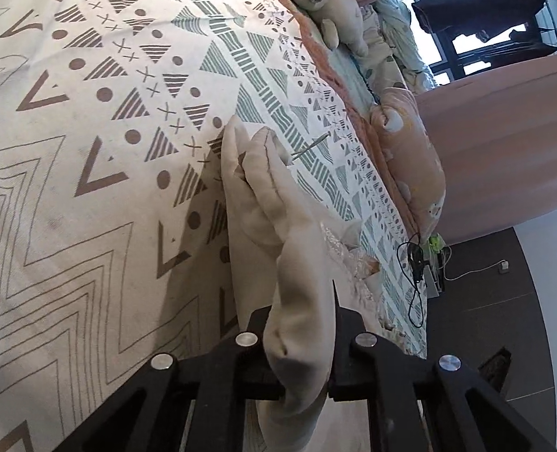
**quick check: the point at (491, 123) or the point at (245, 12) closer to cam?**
the point at (245, 12)

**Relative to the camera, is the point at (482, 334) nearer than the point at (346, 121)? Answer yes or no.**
no

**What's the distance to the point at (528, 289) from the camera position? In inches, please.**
47.7 in

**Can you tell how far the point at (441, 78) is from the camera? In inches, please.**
70.9 in

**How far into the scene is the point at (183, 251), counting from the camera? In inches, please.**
8.1 in

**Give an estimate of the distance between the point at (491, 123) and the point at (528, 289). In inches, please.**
43.6 in

